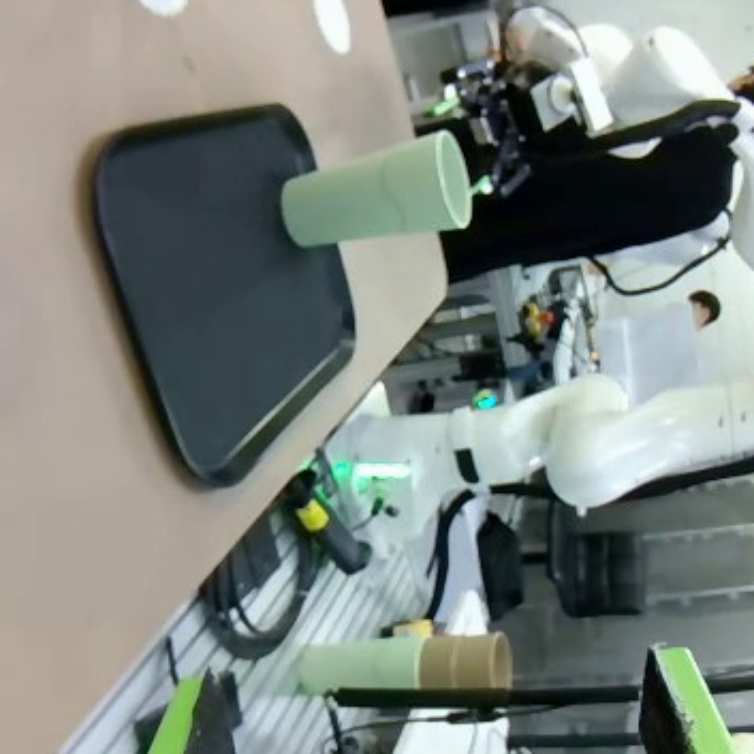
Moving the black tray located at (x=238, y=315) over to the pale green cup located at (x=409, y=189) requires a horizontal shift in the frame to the right.
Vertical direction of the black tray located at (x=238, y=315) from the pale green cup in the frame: down
